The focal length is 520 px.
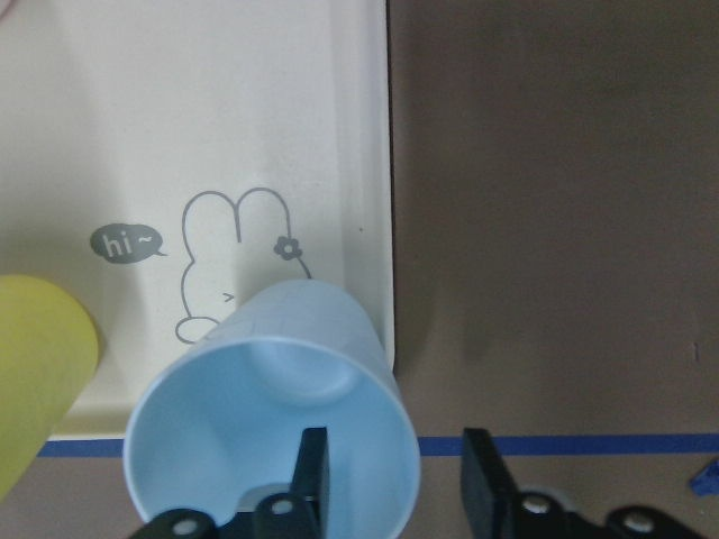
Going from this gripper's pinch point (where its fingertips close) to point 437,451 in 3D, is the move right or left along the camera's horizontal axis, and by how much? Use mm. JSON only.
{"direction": "right", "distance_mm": 21}

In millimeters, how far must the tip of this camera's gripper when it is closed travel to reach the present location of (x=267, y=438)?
59

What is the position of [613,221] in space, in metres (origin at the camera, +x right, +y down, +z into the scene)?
(0.098, -0.019, 0.202)

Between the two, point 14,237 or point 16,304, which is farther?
point 14,237

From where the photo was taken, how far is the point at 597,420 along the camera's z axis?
22.7cm

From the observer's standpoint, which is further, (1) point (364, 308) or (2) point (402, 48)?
(1) point (364, 308)

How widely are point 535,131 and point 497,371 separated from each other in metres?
0.098

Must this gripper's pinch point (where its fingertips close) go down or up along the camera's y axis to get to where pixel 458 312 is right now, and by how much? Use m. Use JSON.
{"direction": "up", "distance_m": 0.041}

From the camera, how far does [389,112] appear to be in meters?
0.191

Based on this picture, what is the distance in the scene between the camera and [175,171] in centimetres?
19.6

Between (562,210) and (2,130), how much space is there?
8.37 inches

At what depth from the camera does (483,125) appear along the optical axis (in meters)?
0.192

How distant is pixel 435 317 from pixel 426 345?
0.013m

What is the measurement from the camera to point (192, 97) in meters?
0.189

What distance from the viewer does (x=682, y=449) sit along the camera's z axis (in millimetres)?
231

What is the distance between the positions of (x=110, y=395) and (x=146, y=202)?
0.087 m

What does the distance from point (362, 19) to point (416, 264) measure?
0.091m

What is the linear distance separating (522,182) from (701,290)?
87 millimetres

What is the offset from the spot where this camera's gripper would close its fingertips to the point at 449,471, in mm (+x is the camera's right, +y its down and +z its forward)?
(27, 33, 75)

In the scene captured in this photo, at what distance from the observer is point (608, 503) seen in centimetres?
24.0

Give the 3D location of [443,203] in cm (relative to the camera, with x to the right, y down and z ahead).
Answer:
(3.1, -2.6, 20.1)

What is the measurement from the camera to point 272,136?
0.631 ft

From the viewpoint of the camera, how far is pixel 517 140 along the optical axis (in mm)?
194

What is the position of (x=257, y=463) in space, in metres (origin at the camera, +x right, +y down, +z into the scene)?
(-0.037, 0.067, 0.183)

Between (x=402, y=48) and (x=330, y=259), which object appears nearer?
(x=402, y=48)
